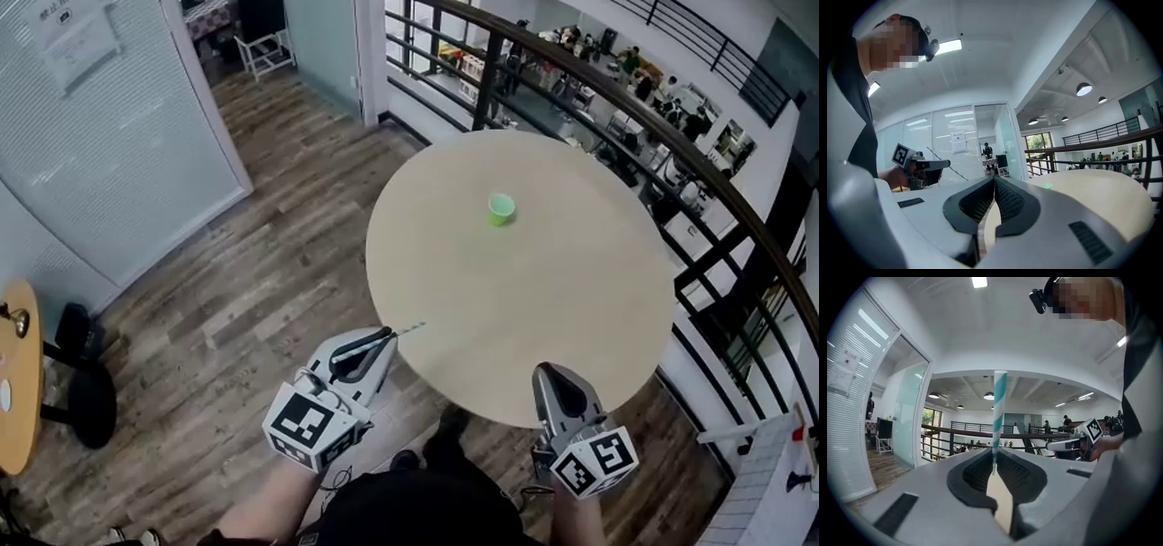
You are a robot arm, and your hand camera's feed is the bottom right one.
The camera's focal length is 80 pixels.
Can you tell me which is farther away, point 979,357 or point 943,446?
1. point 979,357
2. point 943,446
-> 2
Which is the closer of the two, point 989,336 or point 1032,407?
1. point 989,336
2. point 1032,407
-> 1
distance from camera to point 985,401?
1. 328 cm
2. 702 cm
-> 2
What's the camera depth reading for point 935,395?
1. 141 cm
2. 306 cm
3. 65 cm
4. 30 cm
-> 2
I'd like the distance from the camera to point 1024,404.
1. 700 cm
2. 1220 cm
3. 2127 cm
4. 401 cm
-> 1
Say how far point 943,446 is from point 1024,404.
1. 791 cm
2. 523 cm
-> 1
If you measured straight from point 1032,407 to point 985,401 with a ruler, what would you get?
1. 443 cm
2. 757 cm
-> 1
